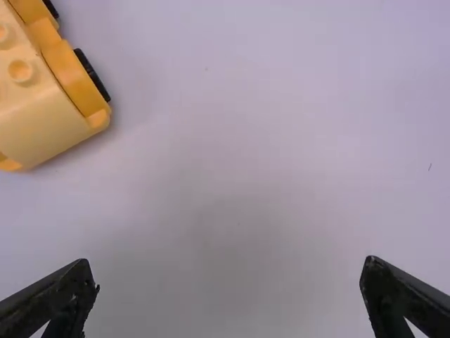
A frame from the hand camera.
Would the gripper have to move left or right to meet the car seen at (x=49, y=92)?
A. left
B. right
A

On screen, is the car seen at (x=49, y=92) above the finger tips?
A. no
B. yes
B

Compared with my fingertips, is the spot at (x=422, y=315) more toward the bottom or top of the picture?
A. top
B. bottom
B

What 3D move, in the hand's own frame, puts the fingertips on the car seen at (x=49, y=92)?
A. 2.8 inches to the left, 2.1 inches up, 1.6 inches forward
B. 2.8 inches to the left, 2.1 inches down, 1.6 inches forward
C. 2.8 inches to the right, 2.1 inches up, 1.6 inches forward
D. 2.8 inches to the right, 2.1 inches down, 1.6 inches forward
A

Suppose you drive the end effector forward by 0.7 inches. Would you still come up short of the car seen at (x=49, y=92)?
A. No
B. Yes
B

